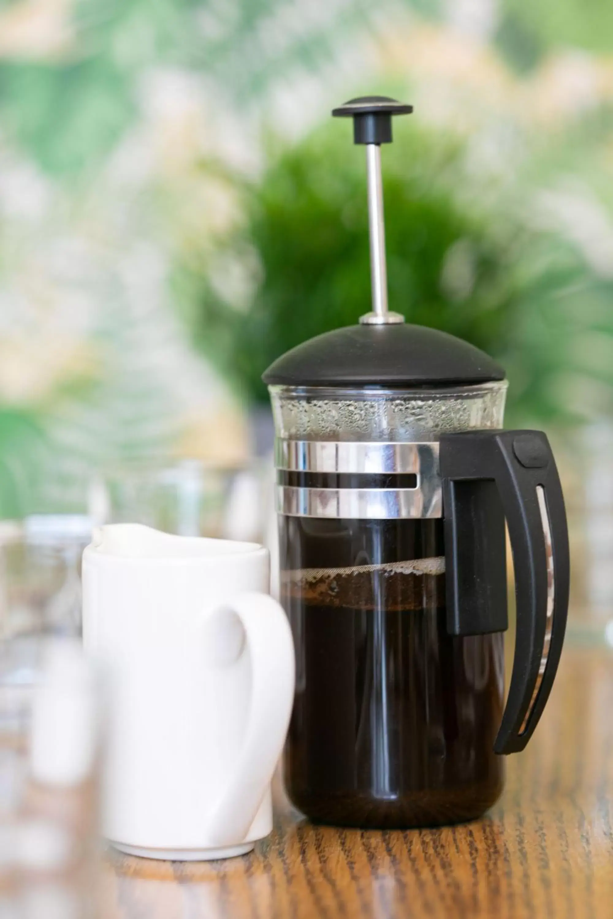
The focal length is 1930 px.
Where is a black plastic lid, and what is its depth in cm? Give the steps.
Location: (383, 359)
Edge pixels: (269, 367), (499, 365)
Size in pixels = sqrt((499 - 269)**2 + (367 - 365)**2) = 230 px
True size ~ 9.0 cm
Distance = focal length * true size / size in pixels = 1930 * 9.0 / 230 = 75.5 cm
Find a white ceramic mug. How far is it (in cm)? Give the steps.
Location: (188, 689)
Edge pixels: (171, 535), (201, 857)
Size in pixels = sqrt((201 - 171)**2 + (857 - 535)**2) = 323 px
True size ~ 12.2 cm
Distance = focal length * true size / size in pixels = 1930 * 12.2 / 323 = 72.9 cm
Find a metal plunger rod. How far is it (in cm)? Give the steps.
Location: (372, 140)
Edge pixels: (370, 96), (381, 323)
Size in pixels = sqrt((381 - 370)**2 + (323 - 96)**2) = 227 px
True size ~ 9.4 cm
Distance = focal length * true size / size in pixels = 1930 * 9.4 / 227 = 79.9 cm
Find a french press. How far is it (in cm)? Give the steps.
Location: (407, 560)
Edge pixels: (379, 96), (424, 824)
Size in pixels = sqrt((424 - 379)**2 + (824 - 96)**2) = 729 px
True size ~ 28.6 cm
Distance = focal length * true size / size in pixels = 1930 * 28.6 / 729 = 75.7 cm
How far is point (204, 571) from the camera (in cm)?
72.4
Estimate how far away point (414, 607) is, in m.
0.757
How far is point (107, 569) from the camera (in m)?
0.738
